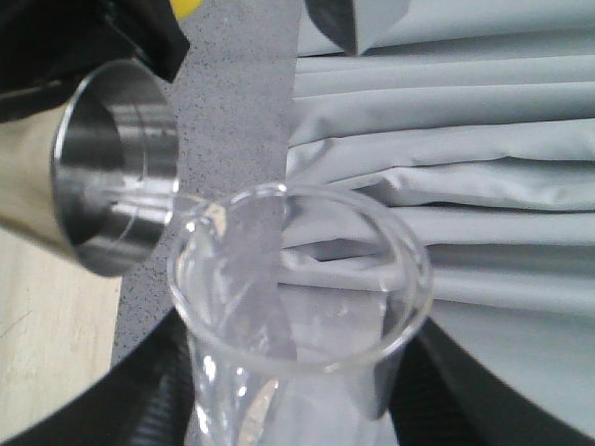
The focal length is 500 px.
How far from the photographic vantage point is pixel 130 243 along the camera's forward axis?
0.408 feet

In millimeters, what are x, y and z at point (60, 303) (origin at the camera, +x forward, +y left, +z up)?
(263, 122, -42)

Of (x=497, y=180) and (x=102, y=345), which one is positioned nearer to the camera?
(x=102, y=345)

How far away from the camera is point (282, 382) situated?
9.2cm

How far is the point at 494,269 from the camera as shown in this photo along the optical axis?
535 mm

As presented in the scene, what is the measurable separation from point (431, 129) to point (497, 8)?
0.151 metres

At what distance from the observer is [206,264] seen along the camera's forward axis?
11.2cm

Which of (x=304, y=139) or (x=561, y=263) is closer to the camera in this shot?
(x=561, y=263)

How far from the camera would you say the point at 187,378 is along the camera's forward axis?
100 mm

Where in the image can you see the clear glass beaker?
(295, 305)

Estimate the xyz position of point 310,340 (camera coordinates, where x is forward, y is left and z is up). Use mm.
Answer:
(148, -4, -34)

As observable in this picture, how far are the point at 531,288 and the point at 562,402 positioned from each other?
0.393 ft

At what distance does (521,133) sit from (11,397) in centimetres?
49.6

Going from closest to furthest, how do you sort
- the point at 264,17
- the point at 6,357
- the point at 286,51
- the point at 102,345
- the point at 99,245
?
the point at 99,245, the point at 6,357, the point at 102,345, the point at 264,17, the point at 286,51

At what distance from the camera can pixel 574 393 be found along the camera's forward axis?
1.691 feet

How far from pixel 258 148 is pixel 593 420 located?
1.427 feet

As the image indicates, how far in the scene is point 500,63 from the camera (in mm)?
541

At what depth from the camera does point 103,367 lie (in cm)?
30.0
